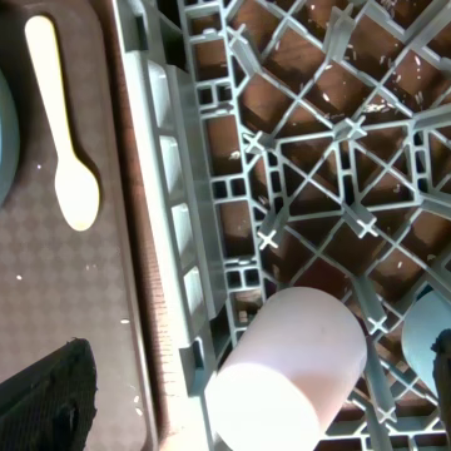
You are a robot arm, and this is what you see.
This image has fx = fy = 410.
**Do you disagree or agree: the gripper isn't to the left of the spoon handle at (39,29) in the wrist camera image.**
Agree.

**If y counts upward from the bottom of the image, does max(y of the spoon handle at (39,29), y of the yellow spoon at (75,183)) equal the y of the spoon handle at (39,29)?**
Yes.

